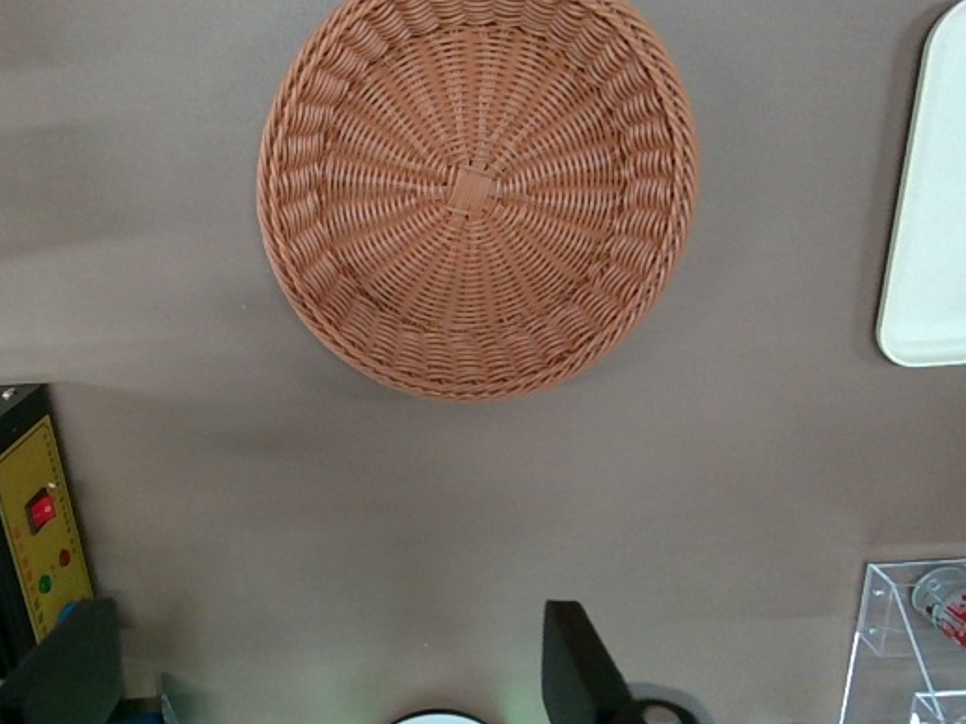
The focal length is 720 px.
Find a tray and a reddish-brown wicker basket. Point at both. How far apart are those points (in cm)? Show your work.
Tray: pixel (935, 201), depth ≈ 53.5 cm
Reddish-brown wicker basket: pixel (475, 170), depth ≈ 52.0 cm
Offset in the image plane ≈ 34.5 cm
Depth offset = 53.5 - 52.0 = 1.5 cm
Distance = √(offset in the image plane² + depth offset²) = √(34.5² + 1.5²) = 34.5 cm
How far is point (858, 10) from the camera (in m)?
0.493
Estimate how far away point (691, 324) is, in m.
0.571
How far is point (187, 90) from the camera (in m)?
0.514
